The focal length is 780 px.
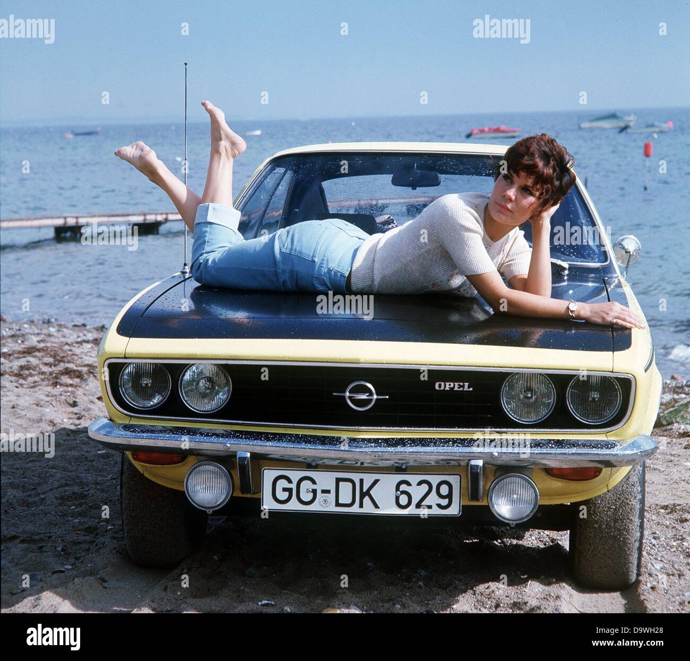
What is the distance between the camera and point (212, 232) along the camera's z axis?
3400 millimetres

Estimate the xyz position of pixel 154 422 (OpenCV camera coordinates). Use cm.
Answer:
(-65, 32, 268)

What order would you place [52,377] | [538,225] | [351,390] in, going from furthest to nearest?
[52,377] > [538,225] > [351,390]

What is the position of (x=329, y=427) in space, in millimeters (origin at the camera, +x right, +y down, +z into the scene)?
(-52, 320, 2574)

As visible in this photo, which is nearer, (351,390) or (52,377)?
(351,390)

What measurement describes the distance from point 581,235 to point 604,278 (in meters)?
0.41

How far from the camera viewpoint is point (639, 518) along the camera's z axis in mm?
2754

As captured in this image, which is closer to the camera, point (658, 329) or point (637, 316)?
point (637, 316)

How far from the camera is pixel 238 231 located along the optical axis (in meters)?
3.57

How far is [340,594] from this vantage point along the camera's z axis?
2770mm

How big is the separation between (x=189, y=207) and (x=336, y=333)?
1.50 m

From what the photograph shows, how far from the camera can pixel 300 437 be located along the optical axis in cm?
256

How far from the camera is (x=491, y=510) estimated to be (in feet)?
8.34

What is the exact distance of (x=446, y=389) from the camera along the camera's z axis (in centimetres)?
253

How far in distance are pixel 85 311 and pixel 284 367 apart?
7897 mm

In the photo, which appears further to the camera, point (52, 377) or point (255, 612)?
point (52, 377)

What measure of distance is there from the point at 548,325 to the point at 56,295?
9.47 m

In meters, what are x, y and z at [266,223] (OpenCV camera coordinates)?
(-0.41, -0.55, 4.03)

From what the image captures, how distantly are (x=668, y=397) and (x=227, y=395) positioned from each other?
4552 mm

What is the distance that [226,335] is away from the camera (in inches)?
103

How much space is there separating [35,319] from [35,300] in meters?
1.41

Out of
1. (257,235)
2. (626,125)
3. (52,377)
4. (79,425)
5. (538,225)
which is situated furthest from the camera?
(626,125)

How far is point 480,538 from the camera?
328 cm
